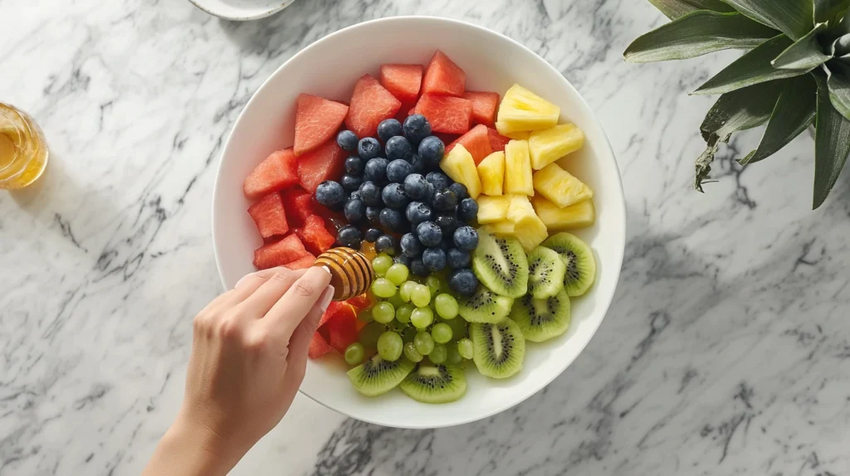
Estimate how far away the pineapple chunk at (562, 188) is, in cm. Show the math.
Endpoints: (536, 171), (581, 202)
Physical span ≈ 4.1 cm
Apparent span = √((581 − 536)² + (202 − 171)²) = 55 px
Focal length ≈ 740 px
Depth = focal length × physical span ÷ apparent span = 740 × 4.1 ÷ 55 = 55.2 cm
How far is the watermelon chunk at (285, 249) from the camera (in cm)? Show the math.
Endpoints: (253, 263), (302, 243)
Physical span ≈ 4.1 cm
Apparent span = √((302 − 253)² + (263 − 243)²) = 53 px
Depth = focal length × physical span ÷ apparent span = 740 × 4.1 ÷ 53 = 57.2 cm
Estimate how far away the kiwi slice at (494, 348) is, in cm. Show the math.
Endpoints: (505, 318), (505, 379)
Physical span ≈ 4.6 cm
Apparent span = 379 − 318 = 61 px
Depth = focal length × physical span ÷ apparent span = 740 × 4.6 ÷ 61 = 55.8 cm
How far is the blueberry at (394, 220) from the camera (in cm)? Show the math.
Endpoints: (379, 220), (406, 220)
Physical span ≈ 2.0 cm
Apparent span = 406 − 379 = 27 px
Depth = focal length × physical span ÷ apparent span = 740 × 2.0 ÷ 27 = 54.8 cm
